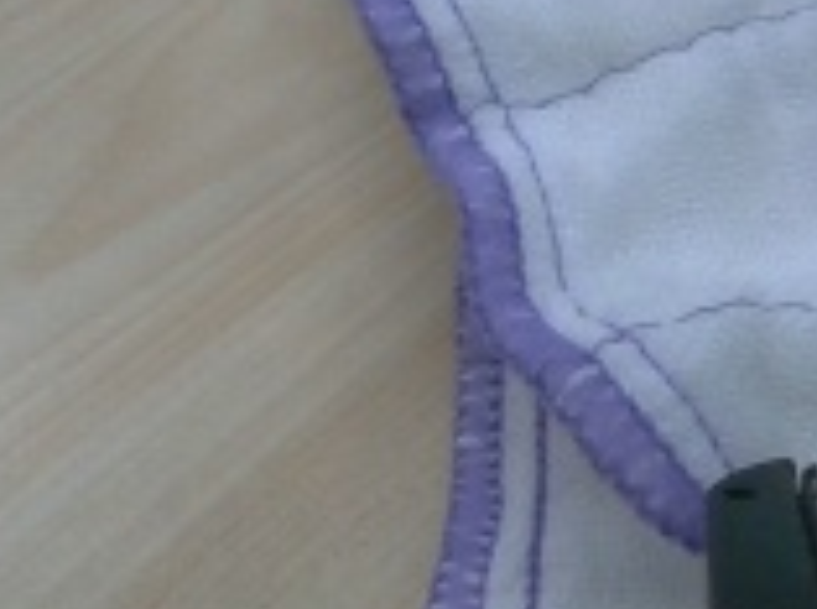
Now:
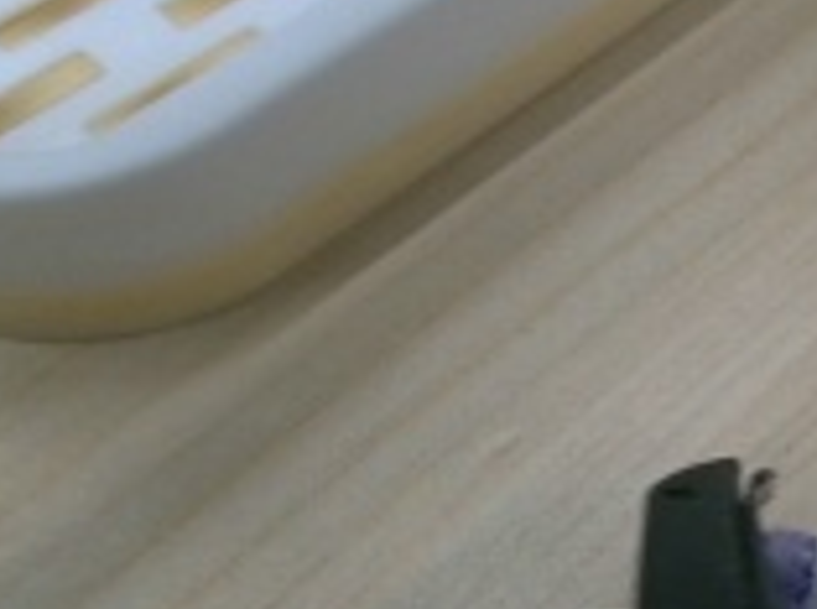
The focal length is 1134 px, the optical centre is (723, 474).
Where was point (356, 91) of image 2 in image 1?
out of view
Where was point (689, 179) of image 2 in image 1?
out of view
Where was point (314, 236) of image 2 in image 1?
out of view
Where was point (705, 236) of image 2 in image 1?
out of view
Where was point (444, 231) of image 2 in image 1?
out of view
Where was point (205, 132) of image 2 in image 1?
out of view
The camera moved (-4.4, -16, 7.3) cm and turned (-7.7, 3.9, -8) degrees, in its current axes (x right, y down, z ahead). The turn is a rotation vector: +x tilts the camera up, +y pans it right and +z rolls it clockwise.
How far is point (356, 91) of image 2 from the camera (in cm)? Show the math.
Match in image 1: out of view, so can't triangulate
Depth ≈ 11.8 cm
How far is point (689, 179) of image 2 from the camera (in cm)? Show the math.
Match in image 1: out of view, so can't triangulate
Depth ≈ 14.2 cm
